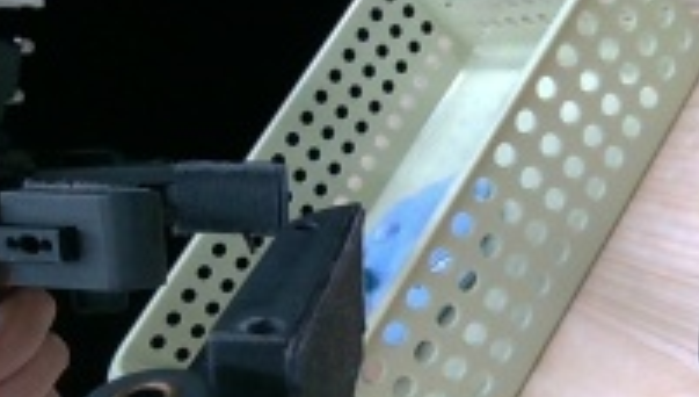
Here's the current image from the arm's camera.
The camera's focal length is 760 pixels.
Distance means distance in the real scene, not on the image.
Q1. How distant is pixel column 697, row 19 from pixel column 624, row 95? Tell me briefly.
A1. That's roughly 3.2 inches.

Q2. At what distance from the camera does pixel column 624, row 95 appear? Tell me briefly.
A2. Looks like 11.5 inches.

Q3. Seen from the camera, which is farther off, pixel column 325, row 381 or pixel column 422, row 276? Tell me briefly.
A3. Pixel column 422, row 276 is farther.

